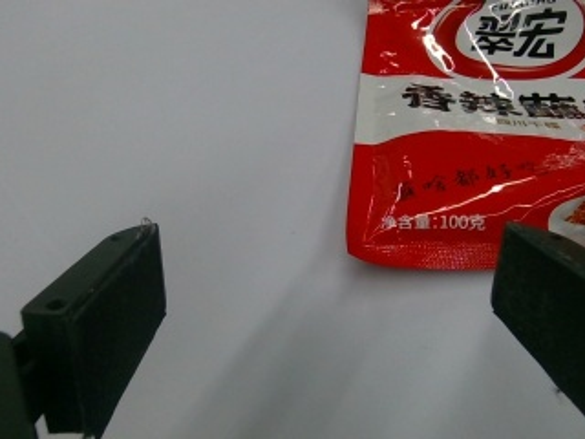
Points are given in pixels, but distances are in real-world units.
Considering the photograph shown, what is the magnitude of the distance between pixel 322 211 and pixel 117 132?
12.1cm

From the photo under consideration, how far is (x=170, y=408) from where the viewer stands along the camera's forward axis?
134mm

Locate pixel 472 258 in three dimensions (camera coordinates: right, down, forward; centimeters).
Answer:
(6.8, 1.5, 15.0)

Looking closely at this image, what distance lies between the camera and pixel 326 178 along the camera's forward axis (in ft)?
0.61

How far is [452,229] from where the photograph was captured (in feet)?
0.49

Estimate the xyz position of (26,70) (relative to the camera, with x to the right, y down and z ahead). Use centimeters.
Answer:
(-17.0, -9.5, 24.9)

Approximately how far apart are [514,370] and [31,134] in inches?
9.95

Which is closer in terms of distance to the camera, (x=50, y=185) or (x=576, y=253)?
(x=576, y=253)

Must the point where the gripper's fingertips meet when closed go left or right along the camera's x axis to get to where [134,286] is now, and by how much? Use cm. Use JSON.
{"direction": "left", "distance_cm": 4.0}

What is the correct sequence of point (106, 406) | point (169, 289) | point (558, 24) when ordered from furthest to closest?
point (558, 24) > point (169, 289) > point (106, 406)

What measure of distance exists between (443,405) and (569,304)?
7.1 cm

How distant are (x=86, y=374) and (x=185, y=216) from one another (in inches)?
4.61

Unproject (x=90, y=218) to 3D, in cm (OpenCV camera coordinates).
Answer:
(-9.3, 0.0, 18.1)

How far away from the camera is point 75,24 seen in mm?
275

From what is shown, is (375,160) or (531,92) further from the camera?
(531,92)

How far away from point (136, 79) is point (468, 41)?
0.639 ft

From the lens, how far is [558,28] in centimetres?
22.0

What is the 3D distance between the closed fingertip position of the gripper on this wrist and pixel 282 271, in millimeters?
50

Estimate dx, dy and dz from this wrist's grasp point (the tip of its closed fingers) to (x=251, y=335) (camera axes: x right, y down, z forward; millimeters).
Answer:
(-23, 35, 33)

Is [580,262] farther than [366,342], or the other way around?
[366,342]

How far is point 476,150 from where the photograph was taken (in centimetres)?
16.3

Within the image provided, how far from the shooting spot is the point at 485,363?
0.447 ft

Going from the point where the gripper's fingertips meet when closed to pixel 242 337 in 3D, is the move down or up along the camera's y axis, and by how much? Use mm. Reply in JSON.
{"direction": "down", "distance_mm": 36}

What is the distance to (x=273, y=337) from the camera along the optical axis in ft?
0.48

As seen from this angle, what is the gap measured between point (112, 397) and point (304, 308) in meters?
0.09

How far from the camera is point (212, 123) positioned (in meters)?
0.21

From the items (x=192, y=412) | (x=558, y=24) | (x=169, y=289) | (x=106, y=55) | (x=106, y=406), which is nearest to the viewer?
(x=106, y=406)
